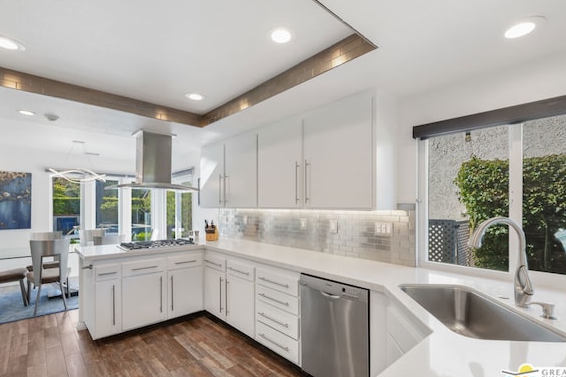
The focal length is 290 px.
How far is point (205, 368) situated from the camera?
240cm

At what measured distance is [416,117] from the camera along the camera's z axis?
236cm

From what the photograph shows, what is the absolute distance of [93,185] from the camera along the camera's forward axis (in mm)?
5859

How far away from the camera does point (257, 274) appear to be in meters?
2.70

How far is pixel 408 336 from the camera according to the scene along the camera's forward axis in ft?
4.84

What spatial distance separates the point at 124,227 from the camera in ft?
20.7

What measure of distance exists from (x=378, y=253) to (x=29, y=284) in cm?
470

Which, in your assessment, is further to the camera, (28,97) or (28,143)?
(28,143)

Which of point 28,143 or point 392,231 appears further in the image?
point 28,143

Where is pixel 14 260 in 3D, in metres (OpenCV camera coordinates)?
(-4.77, 1.28, 4.93)

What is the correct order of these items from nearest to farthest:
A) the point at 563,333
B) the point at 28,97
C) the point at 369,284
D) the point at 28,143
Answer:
1. the point at 563,333
2. the point at 369,284
3. the point at 28,97
4. the point at 28,143

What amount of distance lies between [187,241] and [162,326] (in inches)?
38.7

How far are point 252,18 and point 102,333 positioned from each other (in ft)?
10.2

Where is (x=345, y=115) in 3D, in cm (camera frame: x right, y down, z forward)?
(51, -60, 237)

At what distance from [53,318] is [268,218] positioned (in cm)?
291

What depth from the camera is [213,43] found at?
1.80 metres

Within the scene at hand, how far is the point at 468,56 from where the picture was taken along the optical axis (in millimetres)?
1768

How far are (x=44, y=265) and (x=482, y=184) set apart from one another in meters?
5.46

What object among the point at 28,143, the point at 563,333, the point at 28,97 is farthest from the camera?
the point at 28,143

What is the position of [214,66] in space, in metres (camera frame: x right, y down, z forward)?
(-0.52, -0.92, 2.12)

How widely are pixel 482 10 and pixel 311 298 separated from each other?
78.5 inches

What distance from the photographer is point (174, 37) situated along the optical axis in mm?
1731

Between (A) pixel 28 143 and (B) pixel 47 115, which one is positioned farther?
(A) pixel 28 143
